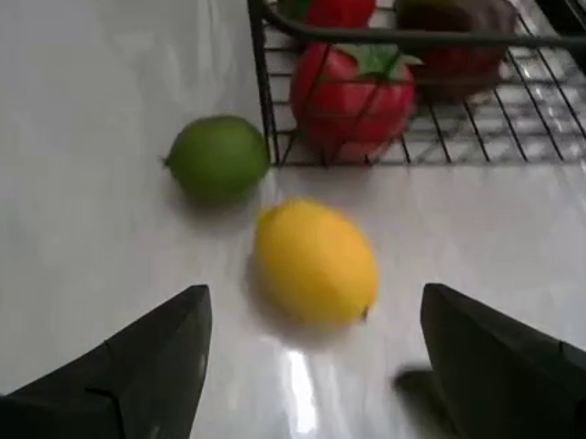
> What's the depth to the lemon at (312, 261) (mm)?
Approx. 207 mm.
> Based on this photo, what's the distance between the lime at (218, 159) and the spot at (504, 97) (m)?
Approx. 0.239 m.
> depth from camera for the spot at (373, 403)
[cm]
Approx. 22.5 cm.
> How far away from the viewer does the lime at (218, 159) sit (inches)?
Approx. 9.2 in.
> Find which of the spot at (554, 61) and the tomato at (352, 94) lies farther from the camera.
The spot at (554, 61).
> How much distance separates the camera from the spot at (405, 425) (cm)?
Approx. 22.2 cm.
